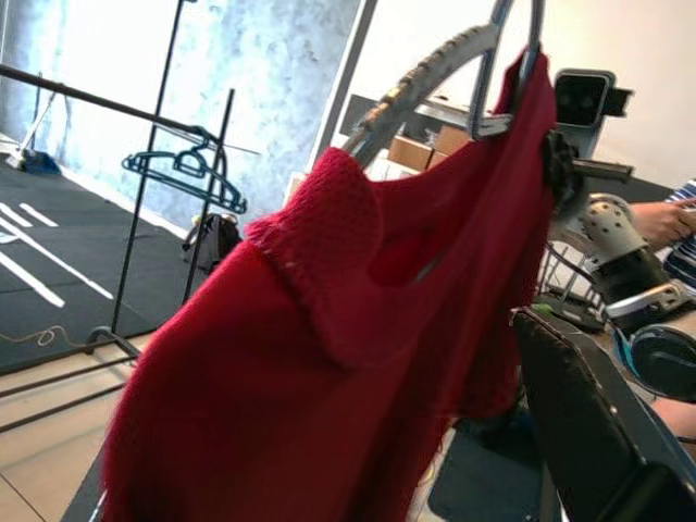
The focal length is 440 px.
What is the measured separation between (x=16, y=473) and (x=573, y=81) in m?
1.29

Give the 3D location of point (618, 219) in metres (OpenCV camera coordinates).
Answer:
(0.249, -0.036, 0.413)

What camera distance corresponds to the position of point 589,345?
0.268ft

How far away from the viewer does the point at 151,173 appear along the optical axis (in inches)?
40.87

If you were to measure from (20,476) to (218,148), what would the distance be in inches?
34.06

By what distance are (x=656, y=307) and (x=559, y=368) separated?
15.55 inches

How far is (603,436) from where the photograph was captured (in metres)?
0.07

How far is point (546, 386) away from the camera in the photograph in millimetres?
83

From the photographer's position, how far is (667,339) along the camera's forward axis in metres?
0.38

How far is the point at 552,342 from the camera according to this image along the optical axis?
84 millimetres

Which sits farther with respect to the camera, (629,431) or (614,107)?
(614,107)

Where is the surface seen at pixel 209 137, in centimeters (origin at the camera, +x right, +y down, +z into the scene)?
(-33.6, -27.8, 102.4)

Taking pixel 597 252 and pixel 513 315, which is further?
pixel 597 252

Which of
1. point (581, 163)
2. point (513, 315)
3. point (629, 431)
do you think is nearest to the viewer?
point (629, 431)

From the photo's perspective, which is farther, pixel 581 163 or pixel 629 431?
pixel 581 163

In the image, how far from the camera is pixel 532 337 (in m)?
0.09

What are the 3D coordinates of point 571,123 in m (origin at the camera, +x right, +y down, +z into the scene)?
(0.188, -0.115, 0.379)

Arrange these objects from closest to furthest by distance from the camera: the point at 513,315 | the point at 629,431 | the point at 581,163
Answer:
the point at 629,431
the point at 513,315
the point at 581,163

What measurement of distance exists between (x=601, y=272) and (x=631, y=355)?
0.268 ft

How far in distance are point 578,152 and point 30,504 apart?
120.9 cm

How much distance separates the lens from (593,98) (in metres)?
0.37

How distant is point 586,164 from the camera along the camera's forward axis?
1.128 feet
